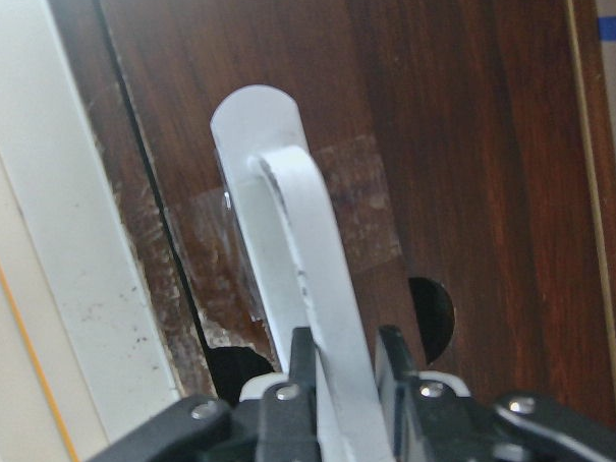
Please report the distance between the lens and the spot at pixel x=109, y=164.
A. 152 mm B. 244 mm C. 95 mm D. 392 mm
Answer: A. 152 mm
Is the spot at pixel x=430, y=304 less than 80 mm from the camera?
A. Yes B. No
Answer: B. No
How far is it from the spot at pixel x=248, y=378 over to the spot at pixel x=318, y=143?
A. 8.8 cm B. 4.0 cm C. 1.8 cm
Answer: A. 8.8 cm
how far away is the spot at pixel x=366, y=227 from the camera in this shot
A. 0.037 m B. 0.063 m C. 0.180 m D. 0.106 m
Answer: C. 0.180 m
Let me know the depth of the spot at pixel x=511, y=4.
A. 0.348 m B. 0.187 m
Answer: B. 0.187 m
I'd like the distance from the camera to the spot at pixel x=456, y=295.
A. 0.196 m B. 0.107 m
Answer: A. 0.196 m
